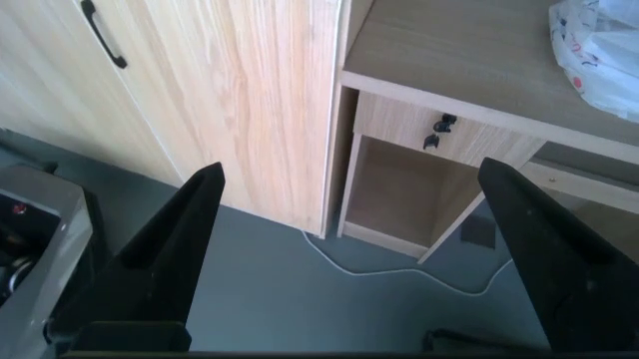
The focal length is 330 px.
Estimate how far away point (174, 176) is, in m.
0.975
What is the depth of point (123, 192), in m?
1.136
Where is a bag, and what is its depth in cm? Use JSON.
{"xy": [593, 25], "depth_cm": 47.5}
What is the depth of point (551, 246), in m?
0.092
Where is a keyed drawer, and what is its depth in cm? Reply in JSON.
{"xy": [393, 121], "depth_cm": 56.3}
